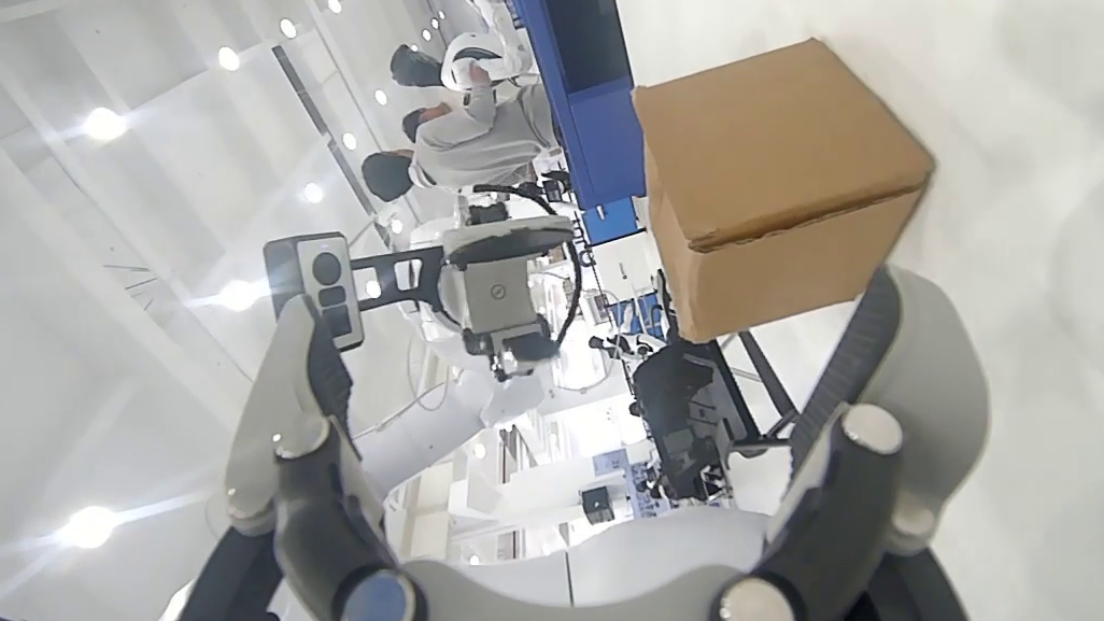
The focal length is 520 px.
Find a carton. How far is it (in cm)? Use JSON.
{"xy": [772, 173], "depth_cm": 17.1}
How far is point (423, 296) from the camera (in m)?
0.347
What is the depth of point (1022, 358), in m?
0.148
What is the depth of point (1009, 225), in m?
0.139
